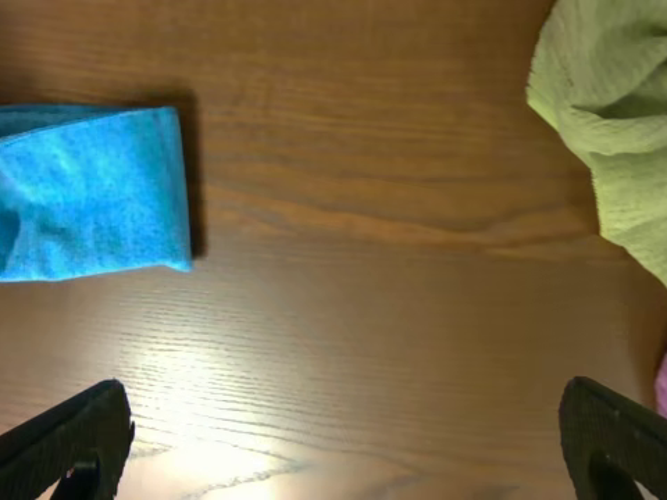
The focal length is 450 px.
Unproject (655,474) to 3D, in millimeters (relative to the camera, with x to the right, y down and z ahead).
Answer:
(49, 34, 67)

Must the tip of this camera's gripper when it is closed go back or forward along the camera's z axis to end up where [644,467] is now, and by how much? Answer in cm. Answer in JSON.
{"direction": "back", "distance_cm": 2.5}

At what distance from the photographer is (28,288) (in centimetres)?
34.7

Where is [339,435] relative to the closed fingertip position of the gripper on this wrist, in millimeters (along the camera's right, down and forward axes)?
(4, 111, 258)

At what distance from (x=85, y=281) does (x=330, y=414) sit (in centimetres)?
21.4

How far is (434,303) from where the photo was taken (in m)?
0.338

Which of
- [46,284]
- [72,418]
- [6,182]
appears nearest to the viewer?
[72,418]

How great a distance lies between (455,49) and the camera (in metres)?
0.316

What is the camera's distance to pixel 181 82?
32.5cm

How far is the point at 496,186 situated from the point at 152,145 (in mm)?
241

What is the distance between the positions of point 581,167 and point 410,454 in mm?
252

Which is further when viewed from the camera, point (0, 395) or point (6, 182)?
point (0, 395)

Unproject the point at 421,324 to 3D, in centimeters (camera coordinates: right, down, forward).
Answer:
(6.7, 5.6, 34.0)

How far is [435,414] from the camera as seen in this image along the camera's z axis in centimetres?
34.8

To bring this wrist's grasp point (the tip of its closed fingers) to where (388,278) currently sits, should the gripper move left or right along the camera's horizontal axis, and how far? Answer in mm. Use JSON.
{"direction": "right", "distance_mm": 40}

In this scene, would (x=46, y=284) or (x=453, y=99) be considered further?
(x=46, y=284)

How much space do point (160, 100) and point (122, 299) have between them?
0.498 feet

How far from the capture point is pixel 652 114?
0.286 m

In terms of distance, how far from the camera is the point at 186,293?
34.4cm

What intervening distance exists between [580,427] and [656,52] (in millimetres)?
297

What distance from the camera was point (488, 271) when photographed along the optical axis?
33.3 centimetres

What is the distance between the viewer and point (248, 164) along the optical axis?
331 mm

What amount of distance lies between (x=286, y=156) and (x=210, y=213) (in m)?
0.071

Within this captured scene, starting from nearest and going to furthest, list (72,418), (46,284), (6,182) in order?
(72,418)
(6,182)
(46,284)

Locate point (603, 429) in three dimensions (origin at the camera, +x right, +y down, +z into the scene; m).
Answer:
(0.048, 0.032, 0.079)

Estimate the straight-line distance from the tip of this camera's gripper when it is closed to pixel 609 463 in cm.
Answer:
5.1

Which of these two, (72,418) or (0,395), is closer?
(72,418)
